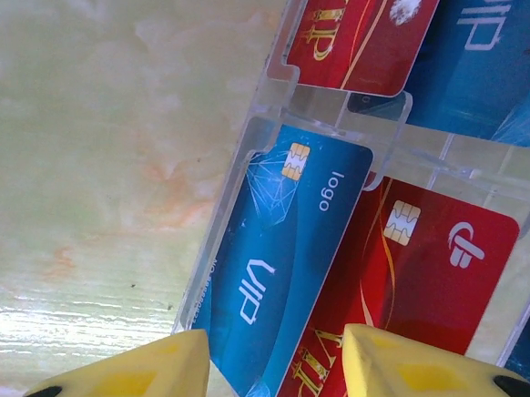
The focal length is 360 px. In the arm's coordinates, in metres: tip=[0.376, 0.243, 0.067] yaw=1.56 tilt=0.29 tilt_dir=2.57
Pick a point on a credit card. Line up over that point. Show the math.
Credit card: at (459, 71)
Spot straight below the gripper: (266, 314)
Gap right in the picture ≈ 0.052 m
Gap up in the picture ≈ 0.069 m
Picture right, in the arm's axes = (cos(yaw), sin(yaw)) = (cos(1.56), sin(1.56)) = (0.011, 1.000)
Picture up, in the arm's axes = (-sin(yaw), cos(yaw)) = (-1.000, 0.011)
Move = gap right × picture right + gap up × picture up = 0.052 × (0.011, 1.000) + 0.069 × (-1.000, 0.011) = (-0.068, 0.053) m
Target = tip + move = (0.376, 0.243) + (-0.068, 0.053) = (0.308, 0.296) m
Distance to move = √((-0.068)² + 0.053²) = 0.086 m
Lined up already (within 0.02 m)? 0.086 ≥ 0.02, so no
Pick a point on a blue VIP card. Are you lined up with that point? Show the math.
Blue VIP card: at (300, 188)
Spot straight below the gripper: (266, 314)
Gap right in the picture ≈ 0.013 m
Gap up in the picture ≈ 0.037 m
Picture right, in the arm's axes = (cos(yaw), sin(yaw)) = (cos(1.56), sin(1.56)) = (0.011, 1.000)
Picture up, in the arm's axes = (-sin(yaw), cos(yaw)) = (-1.000, 0.011)
Move = gap right × picture right + gap up × picture up = 0.013 × (0.011, 1.000) + 0.037 × (-1.000, 0.011) = (-0.037, 0.013) m
Target = tip + move = (0.376, 0.243) + (-0.037, 0.013) = (0.339, 0.256) m
Distance to move = √((-0.037)² + 0.013²) = 0.039 m
Lined up (within 0.02 m)? 0.039 ≥ 0.02, so no
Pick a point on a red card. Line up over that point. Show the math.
Red card: at (360, 35)
Spot straight below the gripper: (266, 314)
Gap right in the picture ≈ 0.032 m
Gap up in the picture ≈ 0.082 m
Picture right, in the arm's axes = (cos(yaw), sin(yaw)) = (cos(1.56), sin(1.56)) = (0.011, 1.000)
Picture up, in the arm's axes = (-sin(yaw), cos(yaw)) = (-1.000, 0.011)
Move = gap right × picture right + gap up × picture up = 0.032 × (0.011, 1.000) + 0.082 × (-1.000, 0.011) = (-0.082, 0.033) m
Target = tip + move = (0.376, 0.243) + (-0.082, 0.033) = (0.294, 0.276) m
Distance to move = √((-0.082)² + 0.033²) = 0.088 m
Lined up already (within 0.02 m)? 0.088 ≥ 0.02, so no
